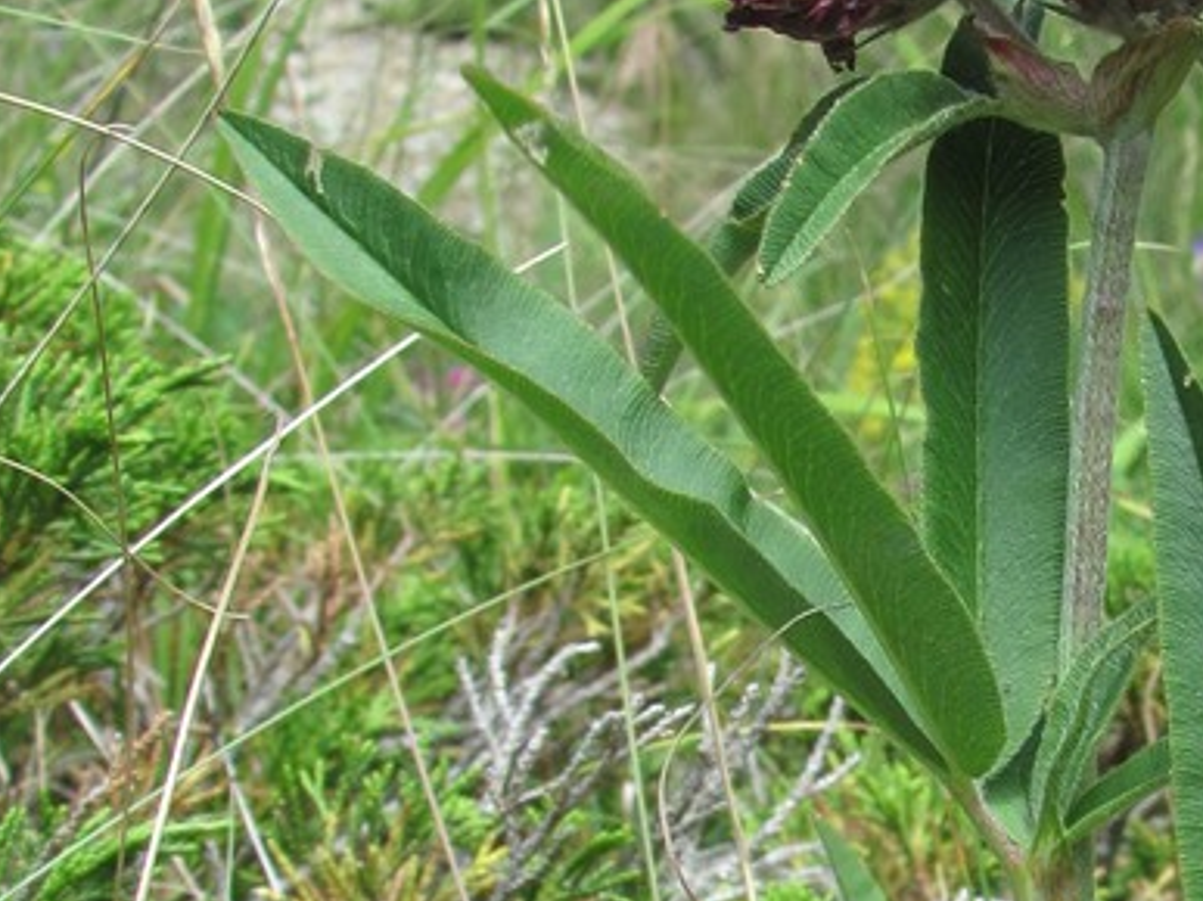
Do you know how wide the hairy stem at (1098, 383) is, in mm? I'd put it at 3 millimetres.
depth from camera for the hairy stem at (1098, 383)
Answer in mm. I'd say 304 millimetres.
